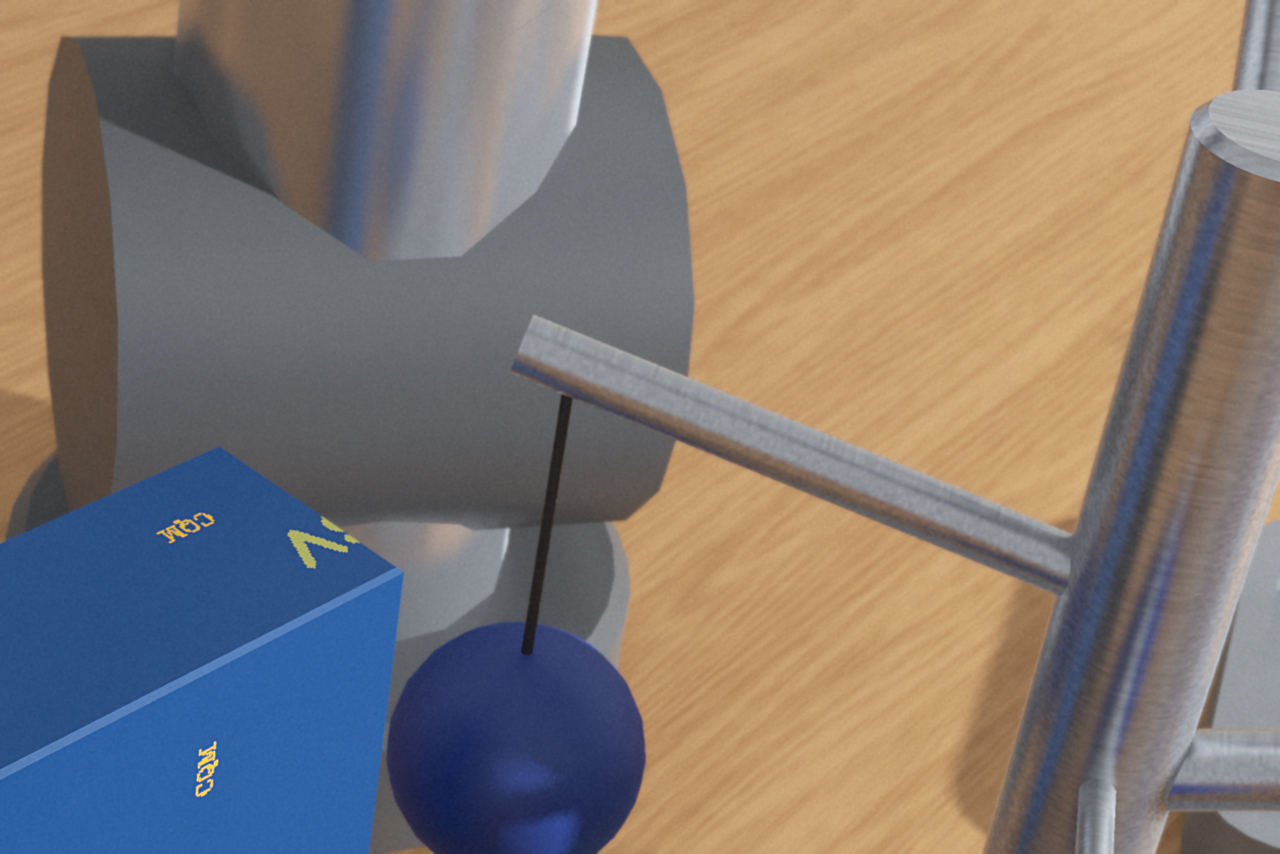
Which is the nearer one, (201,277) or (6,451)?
(201,277)

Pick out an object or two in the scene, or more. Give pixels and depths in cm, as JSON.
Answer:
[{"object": "ball", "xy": [516, 745], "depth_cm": 44.1}]

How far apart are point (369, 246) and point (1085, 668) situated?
16.6 centimetres

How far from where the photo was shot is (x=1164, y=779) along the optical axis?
42.9cm

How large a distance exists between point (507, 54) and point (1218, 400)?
16.5 centimetres

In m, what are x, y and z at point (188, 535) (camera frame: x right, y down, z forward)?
(-0.062, 0.015, 0.386)

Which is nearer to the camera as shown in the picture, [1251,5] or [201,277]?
[1251,5]

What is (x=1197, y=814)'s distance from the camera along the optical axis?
23.62 inches

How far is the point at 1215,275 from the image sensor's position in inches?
14.95

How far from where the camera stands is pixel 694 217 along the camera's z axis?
0.815 m

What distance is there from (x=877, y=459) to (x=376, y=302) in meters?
0.131

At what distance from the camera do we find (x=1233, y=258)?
377mm

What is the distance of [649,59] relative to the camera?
0.899 m

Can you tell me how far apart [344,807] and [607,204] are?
0.164m

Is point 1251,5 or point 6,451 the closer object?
point 1251,5

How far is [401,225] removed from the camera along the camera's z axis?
1.685 feet

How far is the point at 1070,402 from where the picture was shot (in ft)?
2.491

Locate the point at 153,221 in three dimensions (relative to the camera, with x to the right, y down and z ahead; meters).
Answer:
(-0.087, -0.037, 0.504)
